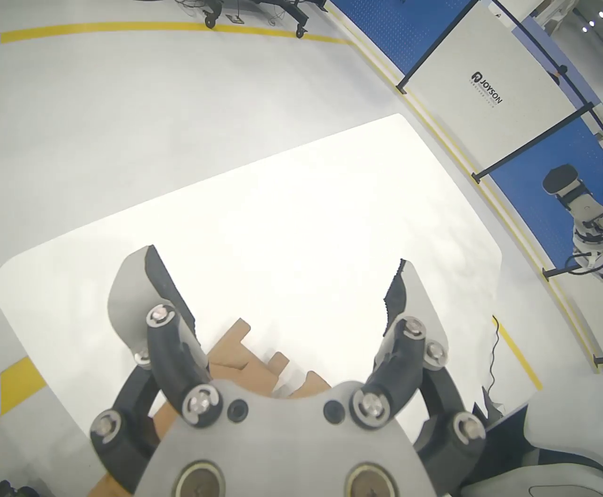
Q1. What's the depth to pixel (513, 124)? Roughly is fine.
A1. Approximately 215 cm.

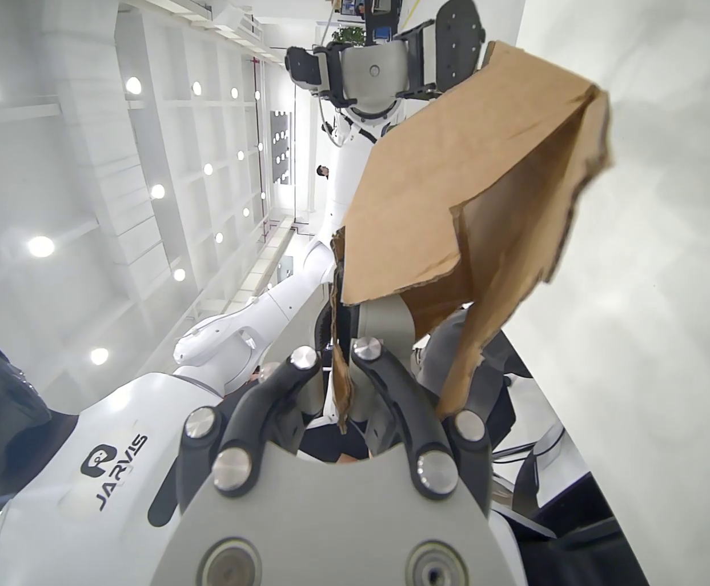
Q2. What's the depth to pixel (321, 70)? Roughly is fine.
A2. Approximately 20 cm.

